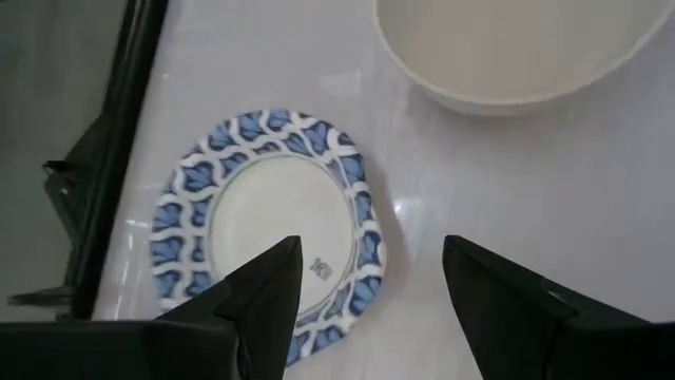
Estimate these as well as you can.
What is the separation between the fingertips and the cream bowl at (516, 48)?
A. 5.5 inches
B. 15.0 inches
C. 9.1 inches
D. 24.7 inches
C
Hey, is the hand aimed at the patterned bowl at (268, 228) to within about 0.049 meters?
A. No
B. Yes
A
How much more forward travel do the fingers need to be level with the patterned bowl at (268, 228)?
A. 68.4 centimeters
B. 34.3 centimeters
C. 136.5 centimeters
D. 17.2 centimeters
D
